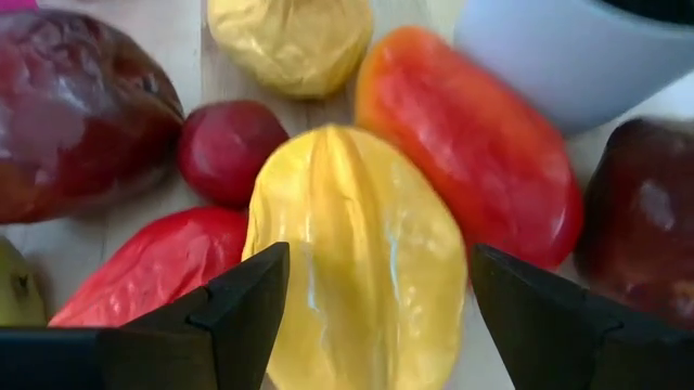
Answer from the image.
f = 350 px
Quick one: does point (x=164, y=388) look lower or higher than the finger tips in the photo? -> In the photo, point (x=164, y=388) appears lower than the finger tips.
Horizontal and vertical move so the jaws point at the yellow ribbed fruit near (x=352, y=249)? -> Shift 0.9 centimetres left and 0.5 centimetres up.
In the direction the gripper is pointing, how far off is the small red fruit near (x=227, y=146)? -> Around 3.3 centimetres to go.
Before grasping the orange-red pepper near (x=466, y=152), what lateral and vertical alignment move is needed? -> 3.2 centimetres right and 2.7 centimetres up to line up with the orange-red pepper near (x=466, y=152).
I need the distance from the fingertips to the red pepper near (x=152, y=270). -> The red pepper near (x=152, y=270) is 7.3 centimetres away.
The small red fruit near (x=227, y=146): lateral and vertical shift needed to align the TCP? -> About 5.5 centimetres left and 2.7 centimetres up.
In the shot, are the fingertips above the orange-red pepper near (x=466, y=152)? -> No.
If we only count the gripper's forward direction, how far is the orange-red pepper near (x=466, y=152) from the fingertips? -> About 2.6 centimetres.
